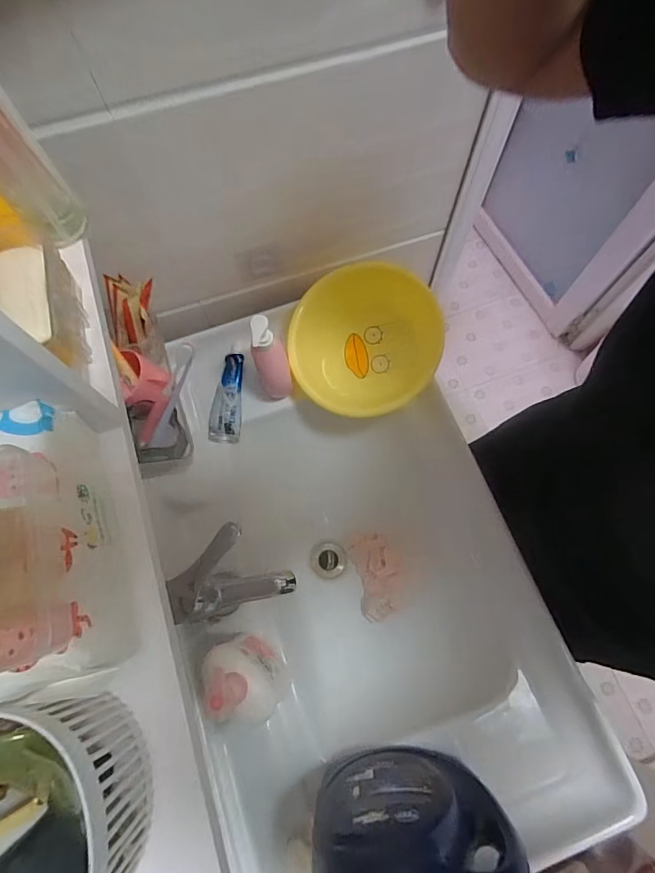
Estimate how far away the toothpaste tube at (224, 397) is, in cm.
72.8
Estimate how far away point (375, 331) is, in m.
0.631
